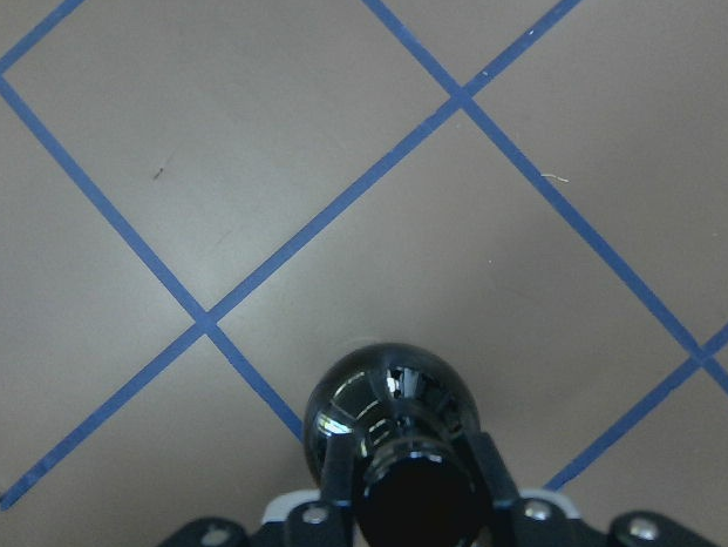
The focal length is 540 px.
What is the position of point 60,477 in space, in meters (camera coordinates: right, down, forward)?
(-0.214, 0.143, 0.383)

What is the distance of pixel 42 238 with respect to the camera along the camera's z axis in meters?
0.389

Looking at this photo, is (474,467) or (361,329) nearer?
(474,467)

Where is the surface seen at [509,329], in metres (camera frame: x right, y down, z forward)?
(0.100, 0.038, 0.373)

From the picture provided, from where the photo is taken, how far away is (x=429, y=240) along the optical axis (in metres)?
0.377

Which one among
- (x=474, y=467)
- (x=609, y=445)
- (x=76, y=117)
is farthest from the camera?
(x=76, y=117)

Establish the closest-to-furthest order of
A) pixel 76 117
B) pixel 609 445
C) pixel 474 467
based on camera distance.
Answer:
pixel 474 467
pixel 609 445
pixel 76 117

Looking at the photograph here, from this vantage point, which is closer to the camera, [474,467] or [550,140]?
[474,467]

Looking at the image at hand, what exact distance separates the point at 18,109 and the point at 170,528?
1.042ft

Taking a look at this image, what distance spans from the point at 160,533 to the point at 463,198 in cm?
31.4

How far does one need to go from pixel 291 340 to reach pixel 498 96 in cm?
22.3

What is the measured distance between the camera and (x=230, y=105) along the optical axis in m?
0.386

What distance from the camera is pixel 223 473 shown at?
1.242 feet

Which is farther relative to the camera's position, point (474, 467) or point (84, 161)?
point (84, 161)

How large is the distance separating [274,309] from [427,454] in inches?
9.96

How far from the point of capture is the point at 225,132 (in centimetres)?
38.6

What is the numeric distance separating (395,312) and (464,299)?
1.91 inches

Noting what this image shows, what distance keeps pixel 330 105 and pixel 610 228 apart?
21.2 centimetres

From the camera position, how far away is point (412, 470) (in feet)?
0.458

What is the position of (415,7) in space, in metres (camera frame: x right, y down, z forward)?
(0.036, -0.187, 0.382)

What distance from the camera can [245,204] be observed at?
1.258ft

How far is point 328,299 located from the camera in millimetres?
379

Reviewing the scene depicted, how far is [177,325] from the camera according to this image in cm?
38.3
